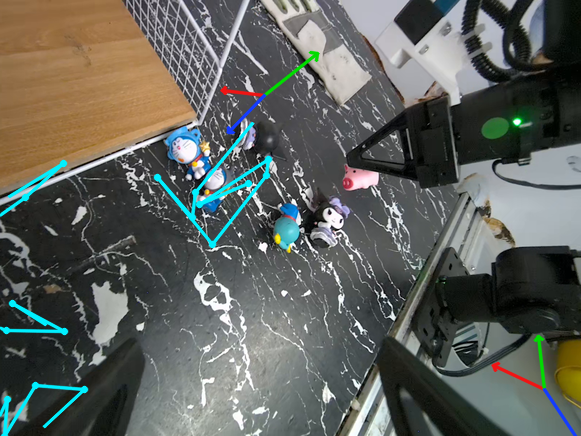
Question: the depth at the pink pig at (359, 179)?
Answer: 292 mm

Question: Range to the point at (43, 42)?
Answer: 178 mm

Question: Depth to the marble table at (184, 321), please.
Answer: 200 mm

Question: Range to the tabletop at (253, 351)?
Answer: 228 mm

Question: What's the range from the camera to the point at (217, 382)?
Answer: 203 mm

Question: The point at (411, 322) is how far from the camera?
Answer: 371 mm

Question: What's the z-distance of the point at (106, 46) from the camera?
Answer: 208 mm

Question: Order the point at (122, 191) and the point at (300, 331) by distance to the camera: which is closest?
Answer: the point at (122, 191)

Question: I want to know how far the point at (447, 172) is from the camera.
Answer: 211 mm

